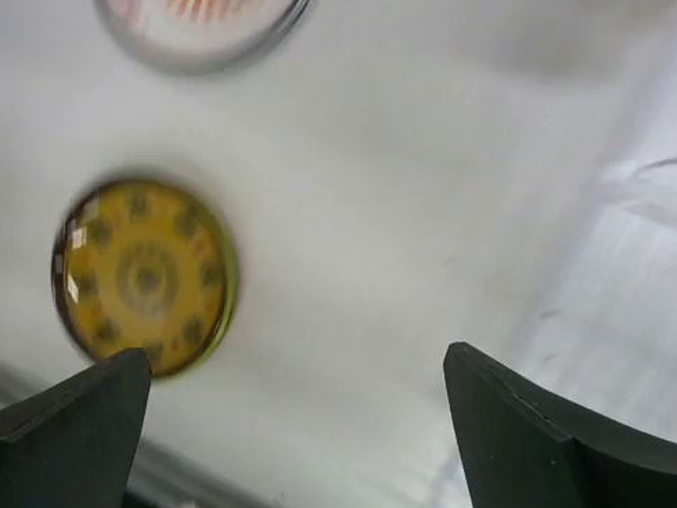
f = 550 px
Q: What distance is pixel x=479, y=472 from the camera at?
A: It's roughly 118 millimeters from the lens.
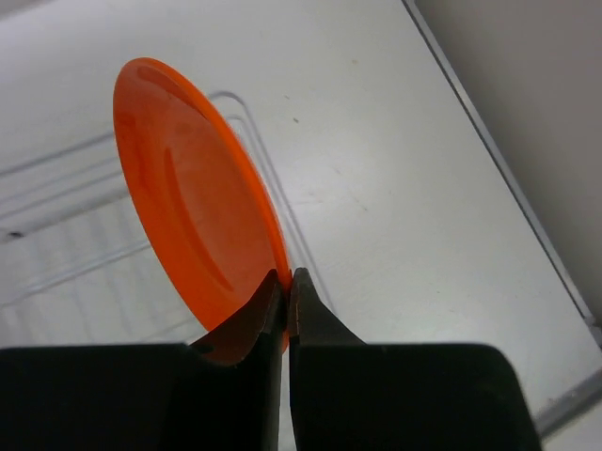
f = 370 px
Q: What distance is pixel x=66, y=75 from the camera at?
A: It's roughly 400 millimeters from the lens.
